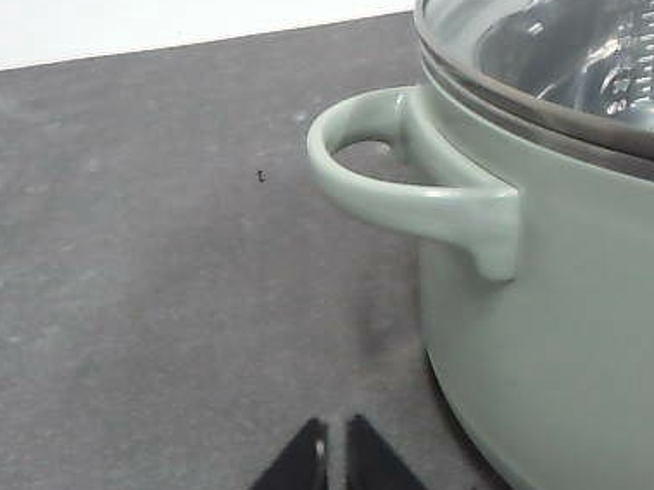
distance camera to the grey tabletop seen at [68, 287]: 40.0 cm
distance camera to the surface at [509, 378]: 20.7 cm
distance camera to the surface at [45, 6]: 68.8 cm
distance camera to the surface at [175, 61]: 69.3 cm
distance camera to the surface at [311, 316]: 35.2 cm
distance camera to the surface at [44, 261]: 42.3 cm
